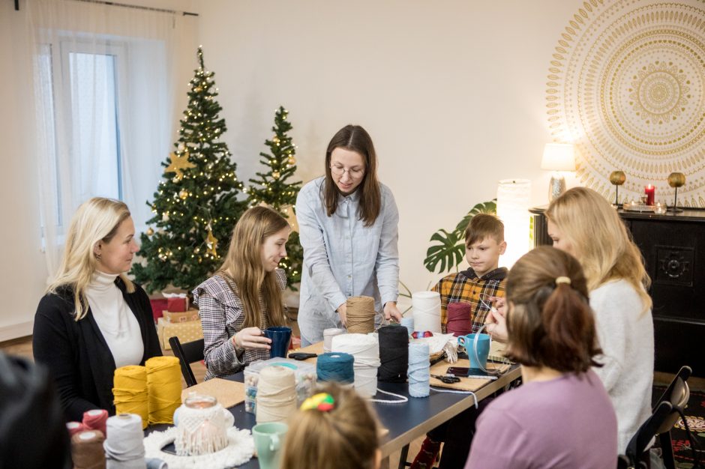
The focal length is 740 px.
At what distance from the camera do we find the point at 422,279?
595 cm

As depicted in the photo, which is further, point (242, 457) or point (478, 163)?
point (478, 163)

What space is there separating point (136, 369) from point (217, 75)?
548 centimetres

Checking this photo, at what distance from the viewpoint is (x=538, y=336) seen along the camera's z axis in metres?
1.52

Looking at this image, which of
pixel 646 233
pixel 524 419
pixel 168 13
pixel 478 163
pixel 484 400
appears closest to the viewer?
pixel 524 419

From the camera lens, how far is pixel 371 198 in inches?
118

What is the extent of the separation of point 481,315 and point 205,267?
3.32 m

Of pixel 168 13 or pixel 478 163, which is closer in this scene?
pixel 478 163

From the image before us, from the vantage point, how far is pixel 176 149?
695cm

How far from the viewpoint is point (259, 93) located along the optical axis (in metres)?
6.78

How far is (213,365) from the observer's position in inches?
101

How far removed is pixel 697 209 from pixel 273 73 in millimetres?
3705

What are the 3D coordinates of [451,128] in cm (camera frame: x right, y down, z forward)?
(76, -81, 569)

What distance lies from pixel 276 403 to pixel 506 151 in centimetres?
393

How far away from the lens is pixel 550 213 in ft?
7.42

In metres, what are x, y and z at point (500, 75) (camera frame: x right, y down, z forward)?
(1.08, -1.16, 5.43)

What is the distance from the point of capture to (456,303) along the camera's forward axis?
9.25ft

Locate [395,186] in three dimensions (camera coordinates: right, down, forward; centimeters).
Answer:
(35, -38, 602)

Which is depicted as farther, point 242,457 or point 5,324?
point 5,324

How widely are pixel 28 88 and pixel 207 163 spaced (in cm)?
147

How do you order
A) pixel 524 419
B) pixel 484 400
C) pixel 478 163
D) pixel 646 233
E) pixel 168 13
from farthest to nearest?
pixel 168 13, pixel 478 163, pixel 646 233, pixel 484 400, pixel 524 419

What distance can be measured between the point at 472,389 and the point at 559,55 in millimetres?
3559

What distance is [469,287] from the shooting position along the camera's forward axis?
3.38 meters
